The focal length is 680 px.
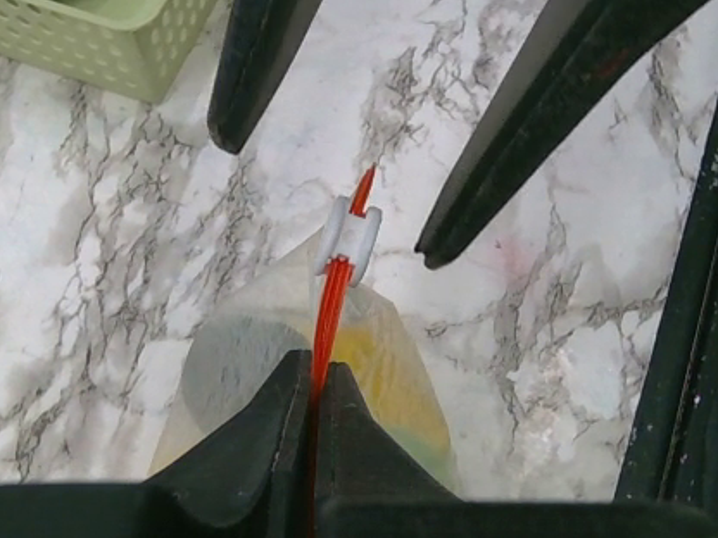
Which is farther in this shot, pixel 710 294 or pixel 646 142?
pixel 646 142

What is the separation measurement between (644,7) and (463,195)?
0.107 ft

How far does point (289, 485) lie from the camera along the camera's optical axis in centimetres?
8.1

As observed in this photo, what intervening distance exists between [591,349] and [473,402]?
0.08 meters

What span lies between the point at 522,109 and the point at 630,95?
1.395ft

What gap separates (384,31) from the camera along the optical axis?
47.8cm

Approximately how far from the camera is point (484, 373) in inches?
15.35

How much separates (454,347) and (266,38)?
12.58 inches

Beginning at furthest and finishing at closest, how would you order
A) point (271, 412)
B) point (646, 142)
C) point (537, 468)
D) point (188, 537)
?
point (646, 142)
point (537, 468)
point (271, 412)
point (188, 537)

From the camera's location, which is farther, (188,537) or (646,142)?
(646,142)

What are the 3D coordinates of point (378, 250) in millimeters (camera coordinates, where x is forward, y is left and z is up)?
(415, -12, 11)

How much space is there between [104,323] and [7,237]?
84mm

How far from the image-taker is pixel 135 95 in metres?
0.44

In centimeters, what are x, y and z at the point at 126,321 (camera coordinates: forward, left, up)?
(38.9, 13.5, -3.1)

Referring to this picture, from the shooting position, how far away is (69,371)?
376mm

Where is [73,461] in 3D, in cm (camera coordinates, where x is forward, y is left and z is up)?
(35.8, 15.5, -10.4)

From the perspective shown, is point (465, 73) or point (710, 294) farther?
point (465, 73)

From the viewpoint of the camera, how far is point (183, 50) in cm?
44.8

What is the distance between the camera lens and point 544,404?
38.6 cm

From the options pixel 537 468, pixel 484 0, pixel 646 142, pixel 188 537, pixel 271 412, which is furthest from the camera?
pixel 484 0

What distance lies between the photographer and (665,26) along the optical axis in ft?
0.27

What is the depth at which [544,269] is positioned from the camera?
41.7 centimetres

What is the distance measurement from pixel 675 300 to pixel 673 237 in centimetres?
4.3
